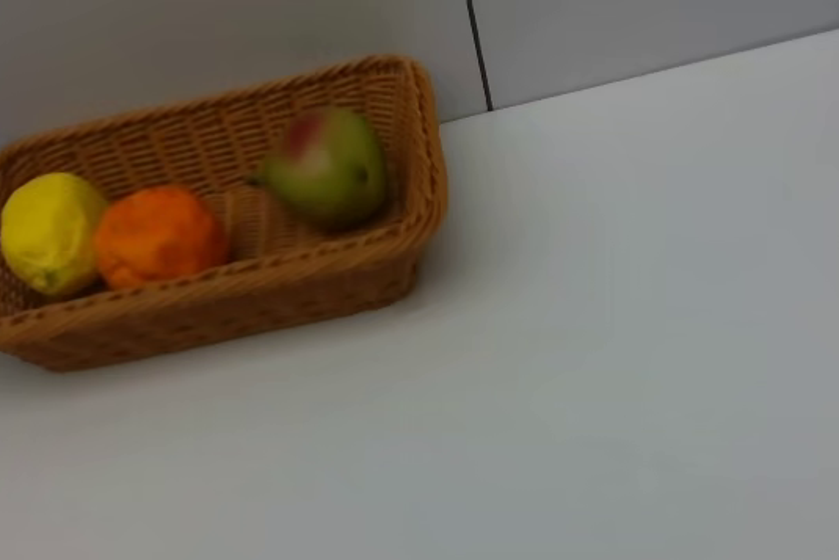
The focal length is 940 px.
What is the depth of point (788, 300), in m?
0.495
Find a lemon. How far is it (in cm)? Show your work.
Pixel: (52, 215)
Edge pixels: (41, 292), (60, 173)
Apparent size = sqrt((60 - 41)**2 + (292 - 173)**2) = 121 px
Real size ~ 7.4 cm
Distance = focal length * real size / apparent size = 940 * 7.4 / 121 = 57.5 cm
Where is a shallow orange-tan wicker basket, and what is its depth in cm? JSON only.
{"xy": [294, 275], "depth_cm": 49.4}
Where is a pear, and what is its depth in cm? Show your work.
Pixel: (325, 168)
Edge pixels: (285, 131), (381, 204)
Apparent size = sqrt((381 - 285)**2 + (204 - 131)**2) = 121 px
Real size ~ 7.0 cm
Distance = focal length * real size / apparent size = 940 * 7.0 / 121 = 54.4 cm
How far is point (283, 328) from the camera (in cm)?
55.8
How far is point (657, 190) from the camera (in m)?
0.573
